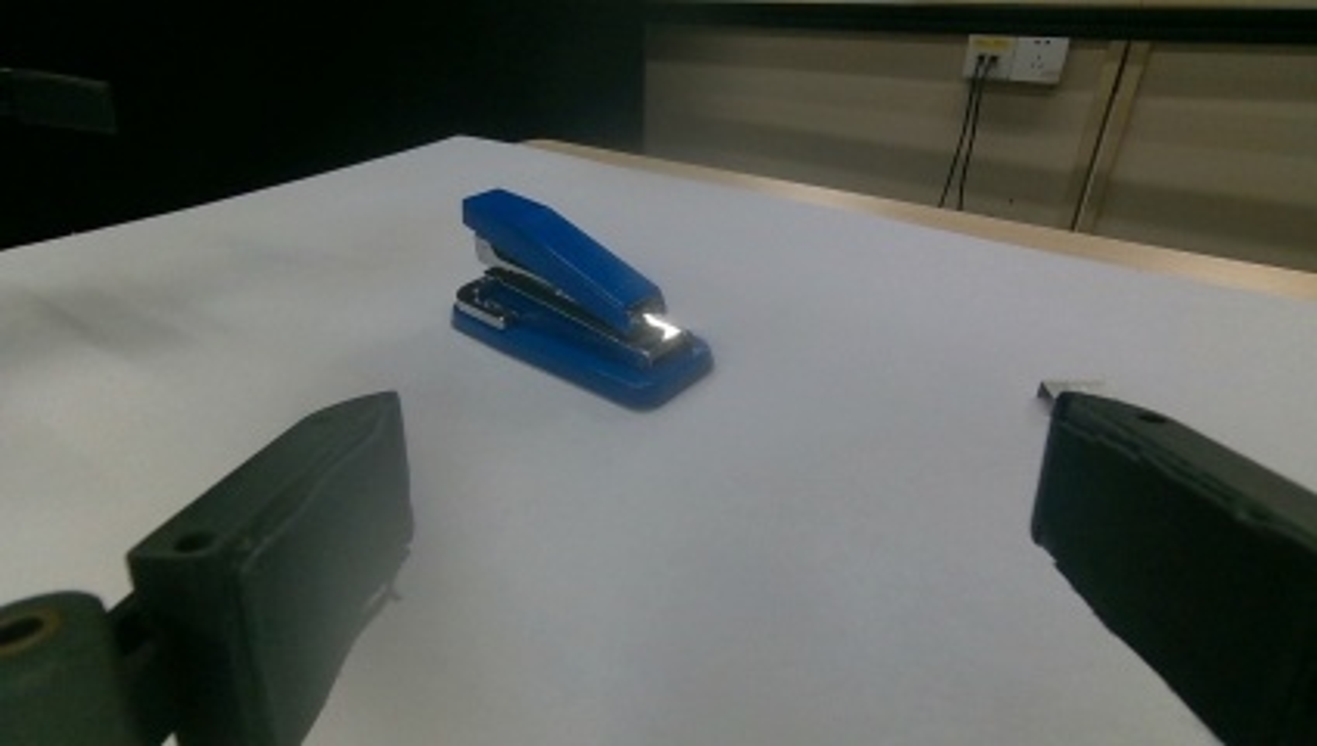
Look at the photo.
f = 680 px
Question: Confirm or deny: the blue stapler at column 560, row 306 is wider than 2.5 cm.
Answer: yes

